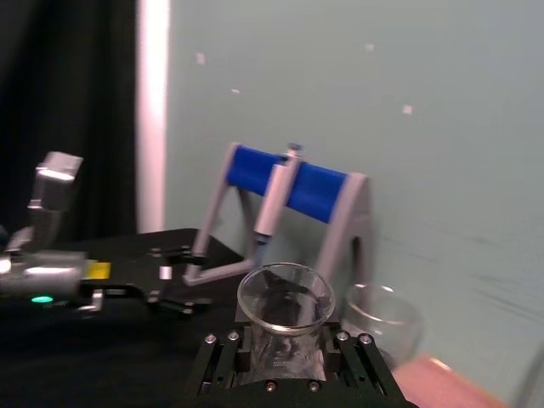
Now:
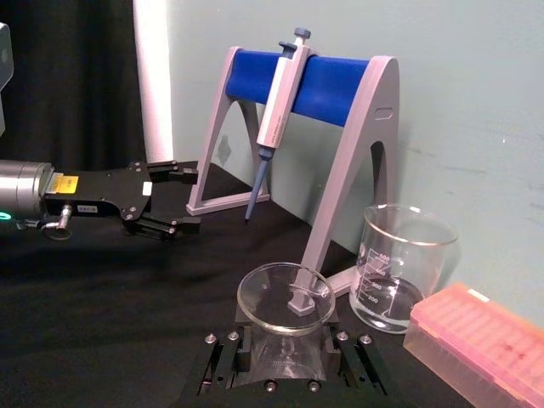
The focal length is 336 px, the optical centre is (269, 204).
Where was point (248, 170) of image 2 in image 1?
[240, 242]
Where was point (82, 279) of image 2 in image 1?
[97, 351]
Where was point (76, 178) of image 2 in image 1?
[108, 264]
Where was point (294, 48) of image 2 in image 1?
[288, 158]
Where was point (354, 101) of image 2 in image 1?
[337, 206]
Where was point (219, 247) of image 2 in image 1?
[218, 318]
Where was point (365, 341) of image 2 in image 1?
on the gripper
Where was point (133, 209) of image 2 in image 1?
[156, 292]
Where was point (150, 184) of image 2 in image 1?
[168, 268]
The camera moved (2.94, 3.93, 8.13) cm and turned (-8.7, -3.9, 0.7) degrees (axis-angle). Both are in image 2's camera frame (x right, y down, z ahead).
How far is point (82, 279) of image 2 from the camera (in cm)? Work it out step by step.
Match in image 1: (97, 351)
Lens distortion: small
With the camera's turn undone = (97, 351) rotated by (8.7, 3.9, -0.7) degrees = (134, 292)
Parallax in x = 134 − 82 = 52 px
Pixels from centre = 134 − 269 = -135 px
Depth = (focal length × move right − pixels from centre × move ahead) / parallax = (336 × 2.94 − (-135) × 8.13) / 52 = (987.84 − (-1097.55)) / 52 = 2085.39 / 52 = 40.1 cm
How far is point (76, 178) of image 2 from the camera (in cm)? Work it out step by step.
Match in image 1: (108, 264)
Lens distortion: small
With the camera's turn undone = (108, 264) rotated by (8.7, 3.9, -0.7) degrees = (138, 213)
Parallax in x = 138 − 76 = 62 px
Pixels from centre = 138 − 269 = -131 px
Depth = (focal length × move right − pixels from centre × move ahead) / parallax = (336 × 2.94 − (-131) × 8.13) / 62 = (987.84 − (-1065.03)) / 62 = 2052.87 / 62 = 33.1 cm
